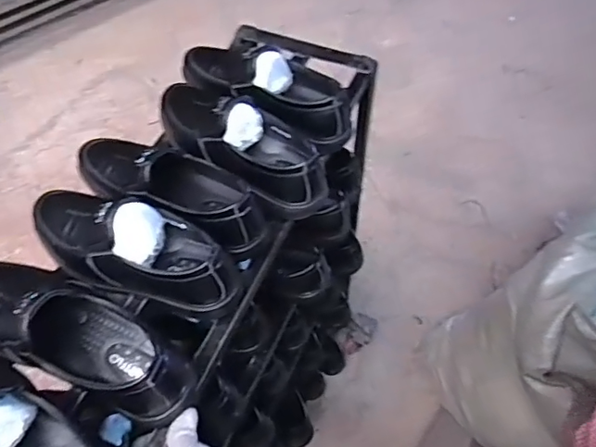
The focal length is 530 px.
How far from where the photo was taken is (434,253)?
2.029 m

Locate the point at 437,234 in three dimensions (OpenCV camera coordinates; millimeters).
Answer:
(530, 42, 2021)

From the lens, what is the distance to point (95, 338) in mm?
553

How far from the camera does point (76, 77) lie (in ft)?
8.363

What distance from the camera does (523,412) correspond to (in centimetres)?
127.9

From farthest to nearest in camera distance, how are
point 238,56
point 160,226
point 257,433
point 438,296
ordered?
point 438,296
point 257,433
point 238,56
point 160,226

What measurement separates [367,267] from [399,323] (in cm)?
36.1

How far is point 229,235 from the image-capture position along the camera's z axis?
602mm

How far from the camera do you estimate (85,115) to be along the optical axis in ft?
7.707

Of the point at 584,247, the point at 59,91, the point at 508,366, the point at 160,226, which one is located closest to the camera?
the point at 160,226

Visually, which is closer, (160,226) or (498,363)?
(160,226)

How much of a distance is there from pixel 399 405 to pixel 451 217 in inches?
37.37

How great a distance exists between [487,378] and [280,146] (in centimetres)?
98.4

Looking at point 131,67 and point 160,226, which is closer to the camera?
point 160,226

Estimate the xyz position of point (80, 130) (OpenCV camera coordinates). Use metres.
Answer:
(-0.937, -0.403, 2.291)

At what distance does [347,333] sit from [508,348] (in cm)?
52.4

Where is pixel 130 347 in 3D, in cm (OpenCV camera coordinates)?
(-17.1, 12.7, 54.1)

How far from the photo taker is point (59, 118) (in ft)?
7.713

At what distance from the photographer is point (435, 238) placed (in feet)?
6.649

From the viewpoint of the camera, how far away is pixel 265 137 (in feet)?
2.268

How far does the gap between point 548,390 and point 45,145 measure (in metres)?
2.060

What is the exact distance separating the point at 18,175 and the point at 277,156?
5.996 ft

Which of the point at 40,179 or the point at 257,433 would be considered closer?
the point at 257,433
